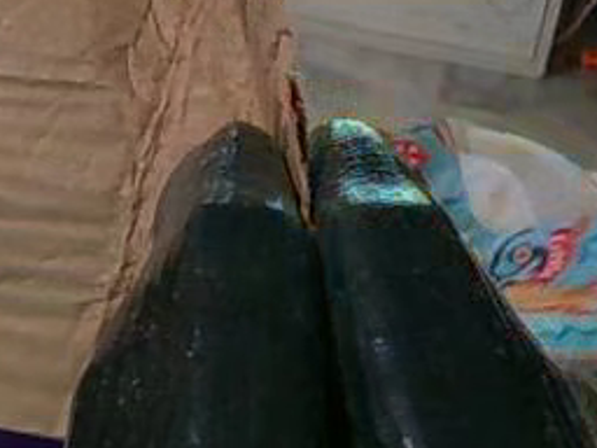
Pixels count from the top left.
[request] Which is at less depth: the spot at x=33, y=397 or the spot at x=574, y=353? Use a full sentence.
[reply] Of the spot at x=574, y=353 and the spot at x=33, y=397, the one nearer the lens is the spot at x=33, y=397.
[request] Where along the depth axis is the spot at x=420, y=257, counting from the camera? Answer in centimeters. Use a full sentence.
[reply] The distance from the camera to the spot at x=420, y=257 is 7.2 cm.
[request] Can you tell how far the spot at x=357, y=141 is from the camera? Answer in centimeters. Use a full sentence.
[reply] Measured from the camera, the spot at x=357, y=141 is 10.4 cm away.
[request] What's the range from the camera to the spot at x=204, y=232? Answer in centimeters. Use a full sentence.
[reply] The estimated depth of the spot at x=204, y=232 from the camera is 6.4 cm.
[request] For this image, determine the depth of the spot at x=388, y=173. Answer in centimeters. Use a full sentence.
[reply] Looking through the camera, the spot at x=388, y=173 is about 8.8 cm away.
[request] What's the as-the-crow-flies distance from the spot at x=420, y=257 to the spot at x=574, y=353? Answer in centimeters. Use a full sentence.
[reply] The spot at x=574, y=353 lies at a distance from the spot at x=420, y=257 of about 84.1 cm.
